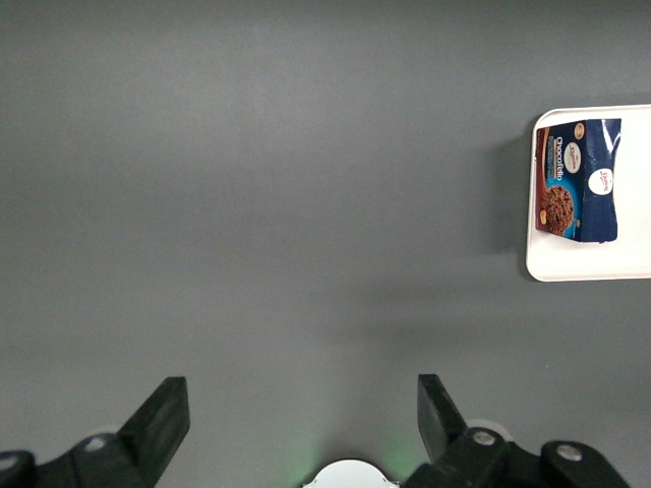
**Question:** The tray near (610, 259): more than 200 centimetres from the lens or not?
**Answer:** No.

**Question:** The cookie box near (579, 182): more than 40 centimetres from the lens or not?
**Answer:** Yes.

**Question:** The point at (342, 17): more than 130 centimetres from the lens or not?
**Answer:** No.

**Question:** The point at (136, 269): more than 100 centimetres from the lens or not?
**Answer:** No.

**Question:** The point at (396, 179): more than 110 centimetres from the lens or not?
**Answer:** No.

